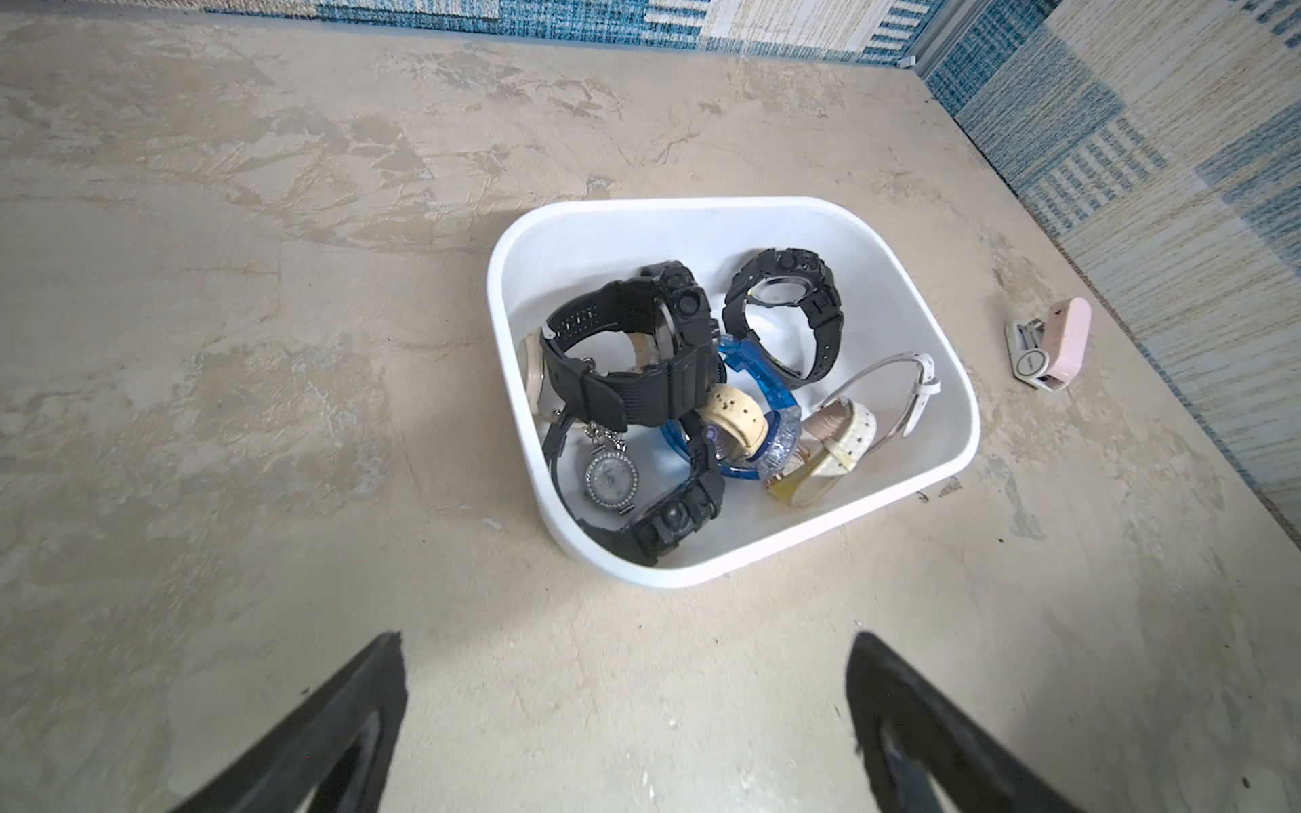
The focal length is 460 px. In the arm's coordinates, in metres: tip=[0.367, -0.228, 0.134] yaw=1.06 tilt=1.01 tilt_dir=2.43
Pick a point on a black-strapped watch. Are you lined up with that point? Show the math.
Black-strapped watch: at (788, 278)
Going straight down, the gripper lands at: (546, 658)
Gap right in the picture ≈ 0.120 m
Gap up in the picture ≈ 0.187 m
Picture right, in the arm's axes = (cos(yaw), sin(yaw)) = (cos(1.06), sin(1.06)) = (0.489, 0.872)
Picture up, in the arm's axes = (-sin(yaw), cos(yaw)) = (-0.872, 0.489)
Move = gap right × picture right + gap up × picture up = 0.120 × (0.489, 0.872) + 0.187 × (-0.872, 0.489) = (-0.104, 0.196) m
Target = tip + move = (0.367, -0.228) + (-0.104, 0.196) = (0.263, -0.032) m
Distance to move = √((-0.104)² + 0.196²) = 0.222 m
Lined up (within 0.02 m)? 0.222 ≥ 0.02, so no
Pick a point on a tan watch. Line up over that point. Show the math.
Tan watch: at (729, 410)
Going straight down, the gripper lands at: (546, 658)
Gap right in the picture ≈ 0.063 m
Gap up in the picture ≈ 0.089 m
Picture right, in the arm's axes = (cos(yaw), sin(yaw)) = (cos(1.06), sin(1.06)) = (0.489, 0.872)
Picture up, in the arm's axes = (-sin(yaw), cos(yaw)) = (-0.872, 0.489)
Move = gap right × picture right + gap up × picture up = 0.063 × (0.489, 0.872) + 0.089 × (-0.872, 0.489) = (-0.047, 0.098) m
Target = tip + move = (0.367, -0.228) + (-0.047, 0.098) = (0.320, -0.130) m
Distance to move = √((-0.047)² + 0.098²) = 0.109 m
Lined up to begin with (within 0.02 m)? 0.109 ≥ 0.02, so no
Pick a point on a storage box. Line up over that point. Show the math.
Storage box: at (580, 244)
Going straight down, the gripper lands at: (546, 658)
Gap right in the picture ≈ -0.005 m (measured parallel to the ground, though from here the point appears right of the landing spot)
Gap up in the picture ≈ 0.171 m
Picture right, in the arm's axes = (cos(yaw), sin(yaw)) = (cos(1.06), sin(1.06)) = (0.489, 0.872)
Picture up, in the arm's axes = (-sin(yaw), cos(yaw)) = (-0.872, 0.489)
Move = gap right × picture right + gap up × picture up = -0.005 × (0.489, 0.872) + 0.171 × (-0.872, 0.489) = (-0.152, 0.079) m
Target = tip + move = (0.367, -0.228) + (-0.152, 0.079) = (0.215, -0.149) m
Distance to move = √((-0.152)² + 0.079²) = 0.171 m
Lined up to begin with (within 0.02 m)? 0.171 ≥ 0.02, so no
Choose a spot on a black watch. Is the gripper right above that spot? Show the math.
Black watch: at (688, 506)
Going straight down, the gripper lands at: (546, 658)
Gap right in the picture ≈ 0.042 m
Gap up in the picture ≈ 0.049 m
Picture right, in the arm's axes = (cos(yaw), sin(yaw)) = (cos(1.06), sin(1.06)) = (0.489, 0.872)
Picture up, in the arm's axes = (-sin(yaw), cos(yaw)) = (-0.872, 0.489)
Move = gap right × picture right + gap up × picture up = 0.042 × (0.489, 0.872) + 0.049 × (-0.872, 0.489) = (-0.022, 0.061) m
Target = tip + move = (0.367, -0.228) + (-0.022, 0.061) = (0.345, -0.167) m
Distance to move = √((-0.022)² + 0.061²) = 0.065 m
Lined up (within 0.02 m)? 0.065 ≥ 0.02, so no
